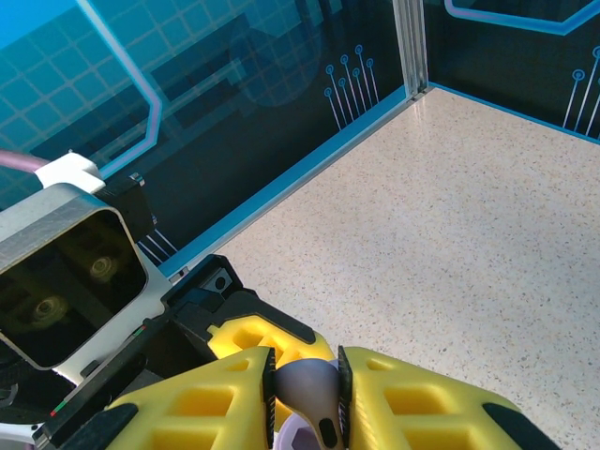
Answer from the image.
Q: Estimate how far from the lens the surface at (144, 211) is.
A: around 13.3 cm
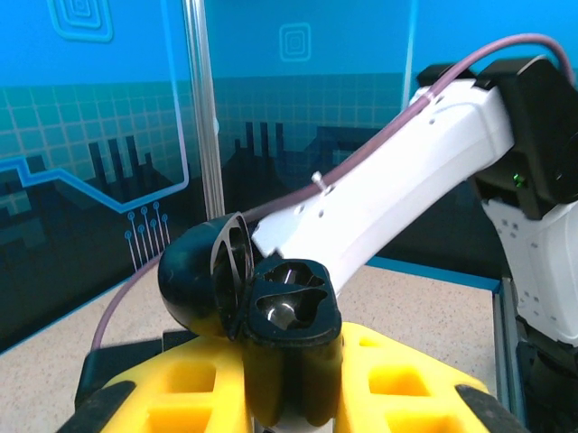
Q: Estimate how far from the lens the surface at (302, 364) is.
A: around 6.2 cm
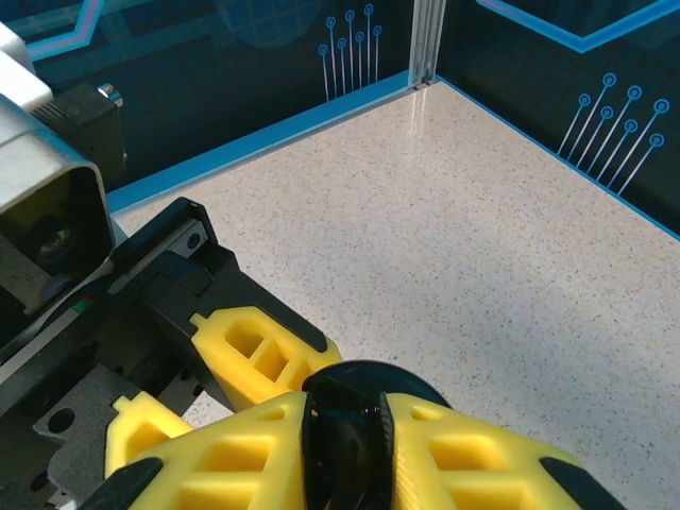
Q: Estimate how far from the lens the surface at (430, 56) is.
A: around 79.6 cm
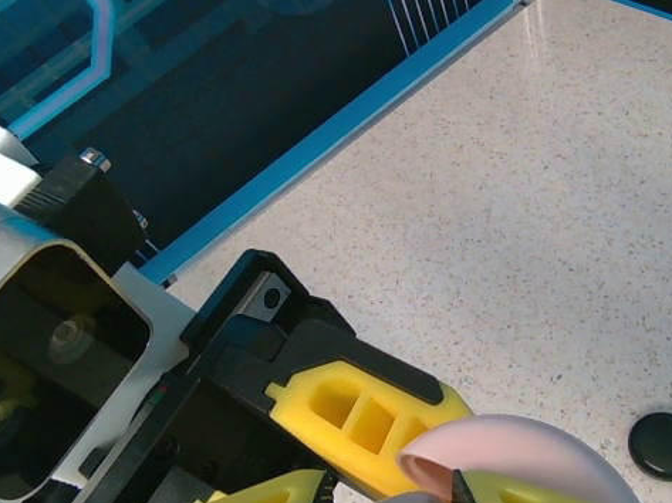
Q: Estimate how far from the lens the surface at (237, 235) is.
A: around 69.4 cm
